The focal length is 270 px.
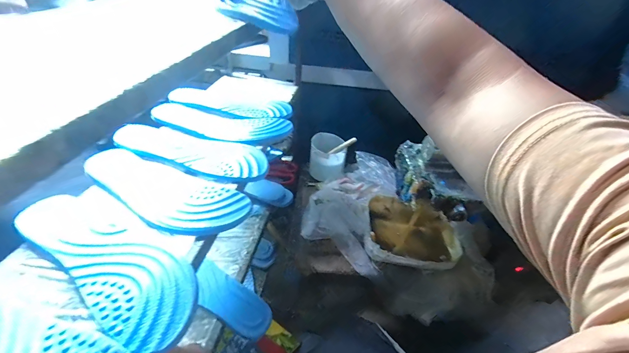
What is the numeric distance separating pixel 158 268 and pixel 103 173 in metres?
0.199

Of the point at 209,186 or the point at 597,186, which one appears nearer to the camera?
the point at 597,186

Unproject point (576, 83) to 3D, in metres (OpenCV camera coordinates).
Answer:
(0.536, -0.191, 0.562)

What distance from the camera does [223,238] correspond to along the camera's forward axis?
1.804 feet

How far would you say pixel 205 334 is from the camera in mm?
429

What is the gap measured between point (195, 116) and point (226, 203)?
0.257 m

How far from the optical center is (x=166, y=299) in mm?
266

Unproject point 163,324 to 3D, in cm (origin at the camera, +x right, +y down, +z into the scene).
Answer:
(-13.7, 13.5, 24.9)

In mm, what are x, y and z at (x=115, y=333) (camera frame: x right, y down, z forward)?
(-175, 138, 240)

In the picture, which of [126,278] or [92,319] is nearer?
[92,319]

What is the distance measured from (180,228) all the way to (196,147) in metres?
0.183

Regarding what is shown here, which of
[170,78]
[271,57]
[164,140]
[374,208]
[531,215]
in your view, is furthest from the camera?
[271,57]

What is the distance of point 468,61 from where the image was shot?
0.235 metres

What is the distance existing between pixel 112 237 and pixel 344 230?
1.201 feet

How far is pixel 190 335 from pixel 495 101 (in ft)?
1.617

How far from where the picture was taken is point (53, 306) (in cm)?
26.7

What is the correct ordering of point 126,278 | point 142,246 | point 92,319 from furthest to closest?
point 142,246 > point 126,278 > point 92,319

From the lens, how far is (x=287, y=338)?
1.699 feet

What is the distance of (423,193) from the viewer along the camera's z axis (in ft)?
1.315

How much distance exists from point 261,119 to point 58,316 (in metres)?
0.404

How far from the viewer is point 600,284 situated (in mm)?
154

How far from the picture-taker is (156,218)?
0.344m

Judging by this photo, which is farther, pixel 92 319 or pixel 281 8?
pixel 281 8
